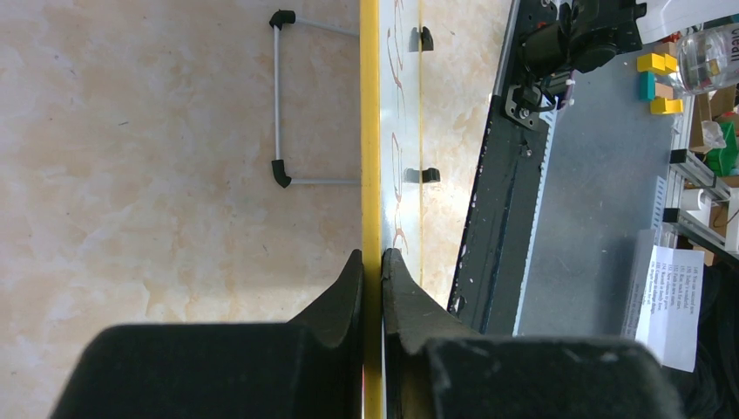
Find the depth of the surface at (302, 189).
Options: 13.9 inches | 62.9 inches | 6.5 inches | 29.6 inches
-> 13.9 inches
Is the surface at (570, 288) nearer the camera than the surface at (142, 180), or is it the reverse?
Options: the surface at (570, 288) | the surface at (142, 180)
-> the surface at (142, 180)
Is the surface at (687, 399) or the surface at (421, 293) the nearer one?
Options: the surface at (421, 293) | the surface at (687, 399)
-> the surface at (421, 293)
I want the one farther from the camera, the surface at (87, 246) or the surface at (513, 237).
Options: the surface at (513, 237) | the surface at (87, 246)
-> the surface at (513, 237)
